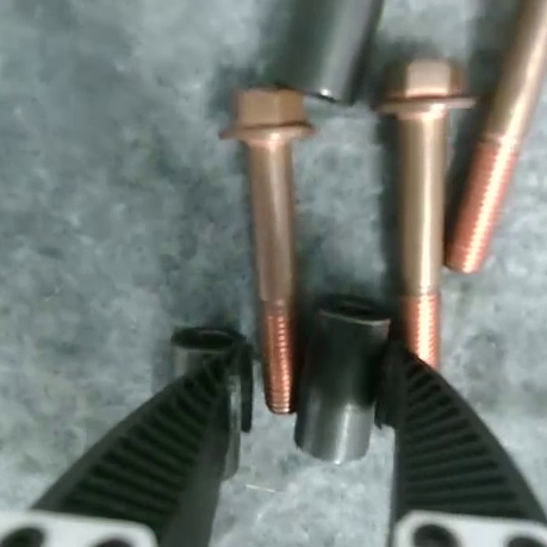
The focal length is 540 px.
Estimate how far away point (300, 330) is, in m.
0.128
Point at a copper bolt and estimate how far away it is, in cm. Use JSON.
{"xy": [268, 227], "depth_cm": 11.6}
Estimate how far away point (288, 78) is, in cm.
10.5
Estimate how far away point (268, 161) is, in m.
0.111
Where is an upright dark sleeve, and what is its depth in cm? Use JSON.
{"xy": [342, 380], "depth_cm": 11.5}
